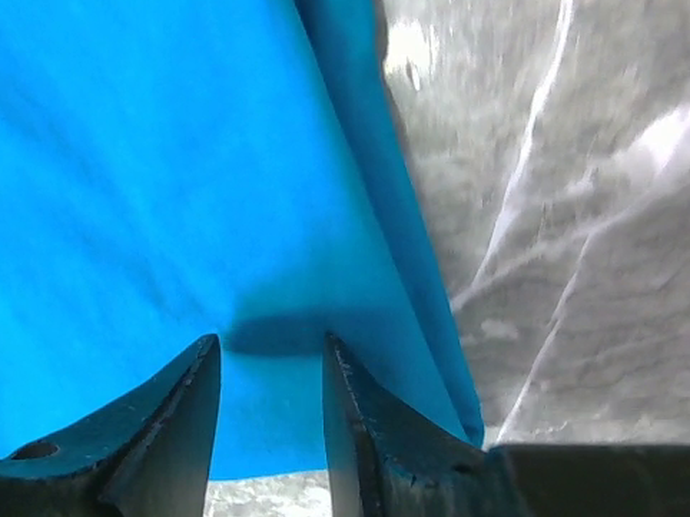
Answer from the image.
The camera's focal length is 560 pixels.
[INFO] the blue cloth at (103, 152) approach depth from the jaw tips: 44 mm
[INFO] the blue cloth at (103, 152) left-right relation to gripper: Left
